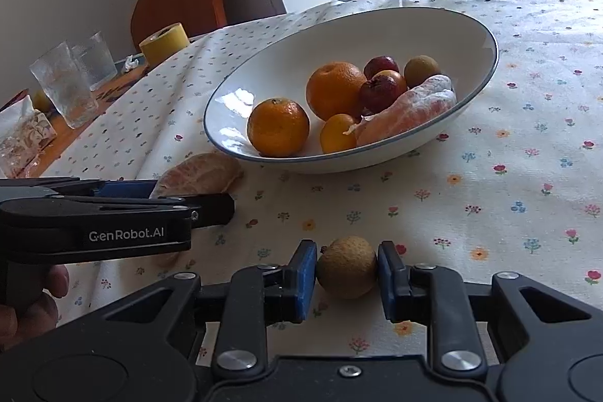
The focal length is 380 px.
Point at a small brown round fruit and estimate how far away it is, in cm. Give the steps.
Position in the image: (345, 267)
Edge pixels: (346, 237), (346, 299)
Size in the image = 299 - 237 = 62 px
True size ≈ 2.2 cm
Distance = focal length × true size / size in the image = 380 × 2.2 / 62 = 13.5 cm
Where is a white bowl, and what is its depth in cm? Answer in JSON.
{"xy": [462, 47], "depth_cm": 25.7}
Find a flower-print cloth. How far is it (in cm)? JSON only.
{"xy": [593, 172], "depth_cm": 17.1}
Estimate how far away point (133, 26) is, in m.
1.17
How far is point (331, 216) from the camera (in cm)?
20.1
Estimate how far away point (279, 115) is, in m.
0.23
